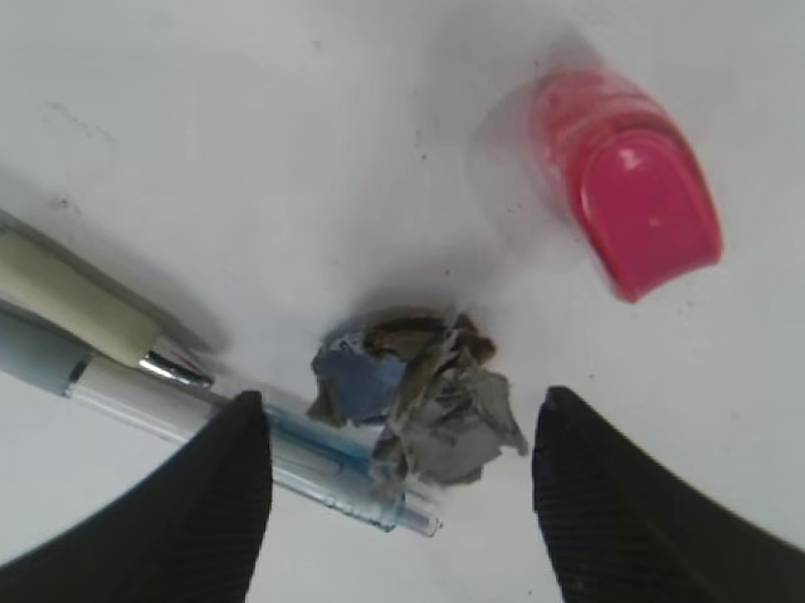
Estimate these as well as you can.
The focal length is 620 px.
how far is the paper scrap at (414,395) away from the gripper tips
0.004 m.

